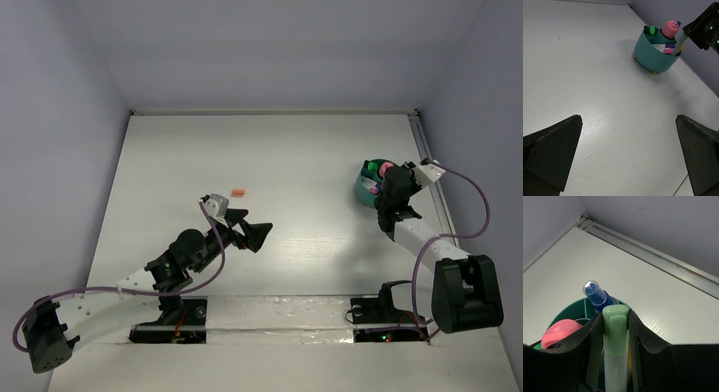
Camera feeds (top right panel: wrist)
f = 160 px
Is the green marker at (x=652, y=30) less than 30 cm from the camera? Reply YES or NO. NO
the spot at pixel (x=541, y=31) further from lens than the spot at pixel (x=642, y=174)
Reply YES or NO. YES
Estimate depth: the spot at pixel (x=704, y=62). 69.4 cm
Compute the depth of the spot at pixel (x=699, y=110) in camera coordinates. 52.4 cm
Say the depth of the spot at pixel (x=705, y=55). 67.9 cm
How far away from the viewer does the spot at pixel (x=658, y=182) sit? 32.7 cm
